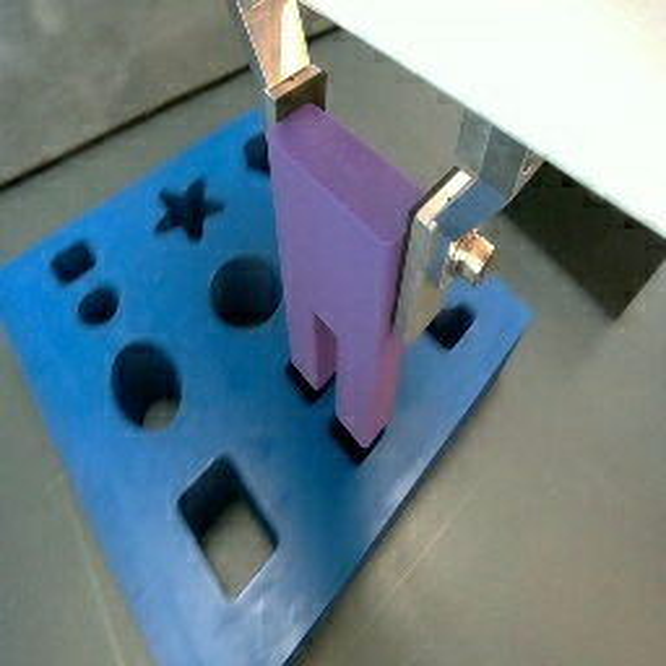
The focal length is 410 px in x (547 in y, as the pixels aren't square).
Q1. How far into the scene is the board at (115, 495), counting from the camera?
A: 33.2 centimetres
B: 18.4 centimetres
A1. B

Q2. Work out which of point (287, 115) and point (313, 344) is closer to the camera.
A: point (287, 115)
B: point (313, 344)
A2. A

Q3. In this picture, how far from the camera is point (602, 308)?
A: 18.6 centimetres
B: 85.1 centimetres
C: 51.3 centimetres
D: 30.9 centimetres
A3. D

Q4. How far off is point (508, 524) from whoever took this picture?
A: 73.0 centimetres
B: 41.4 centimetres
C: 23.5 centimetres
D: 13.4 centimetres
A4. C

Q5. What's the distance to point (412, 94) from the camera position?
A: 250.9 centimetres
B: 42.2 centimetres
C: 138.5 centimetres
D: 76.5 centimetres
A5. B

Q6. From the camera, how far is point (94, 232)?
A: 14.5 centimetres
B: 25.3 centimetres
A6. B

Q7. Give me the range from the camera to point (565, 482).
A: 13.4 centimetres
B: 7.2 centimetres
C: 24.8 centimetres
A7. C

